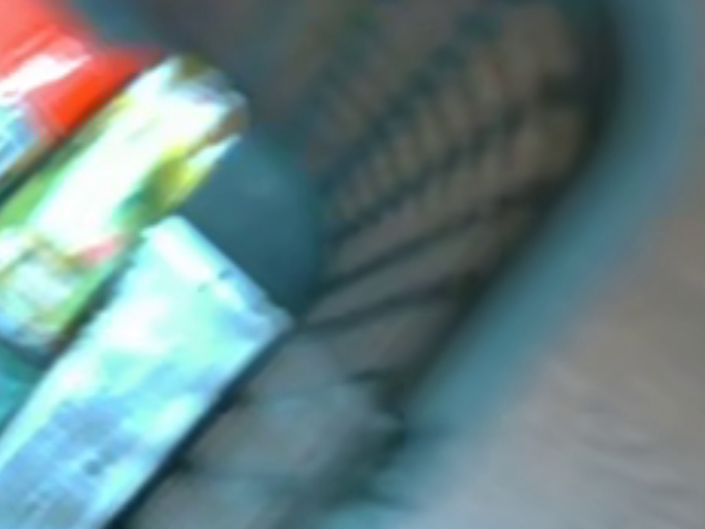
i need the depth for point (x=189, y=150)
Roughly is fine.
Point (x=189, y=150) lies at roughly 45 cm from the camera.
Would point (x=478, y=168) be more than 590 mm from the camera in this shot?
No.
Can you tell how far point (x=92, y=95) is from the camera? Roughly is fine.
Looking through the camera, point (x=92, y=95) is about 45 cm away.
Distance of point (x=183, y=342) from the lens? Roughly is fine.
The camera is separated from point (x=183, y=342) by 44 cm.
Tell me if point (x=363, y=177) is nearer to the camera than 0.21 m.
No.
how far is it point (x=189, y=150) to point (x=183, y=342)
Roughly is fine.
A straight line from point (x=189, y=150) to point (x=183, y=342) would be 9 cm long.
